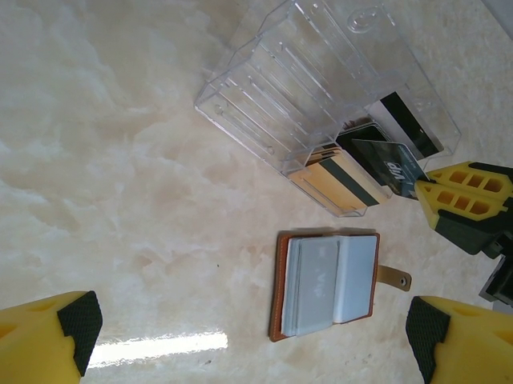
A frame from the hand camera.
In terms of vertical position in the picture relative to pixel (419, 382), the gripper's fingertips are further up.
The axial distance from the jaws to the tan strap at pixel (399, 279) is 215 millimeters.
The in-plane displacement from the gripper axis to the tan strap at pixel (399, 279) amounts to 169 millimeters to the right and 176 millimeters down.
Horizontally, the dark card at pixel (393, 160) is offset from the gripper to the right.
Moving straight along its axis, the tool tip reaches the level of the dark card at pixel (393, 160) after 172 millimeters.
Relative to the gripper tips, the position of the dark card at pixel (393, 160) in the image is higher.
